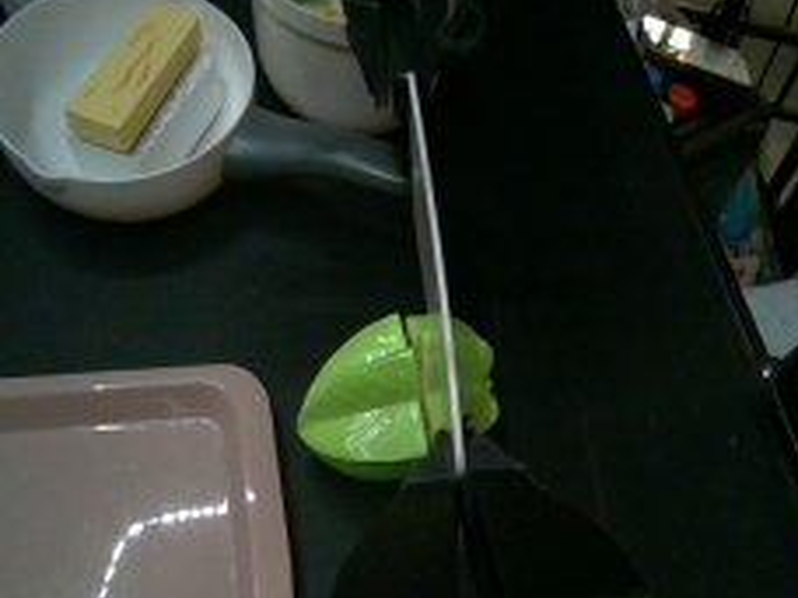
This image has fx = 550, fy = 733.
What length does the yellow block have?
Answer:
Approx. 7.3 cm.
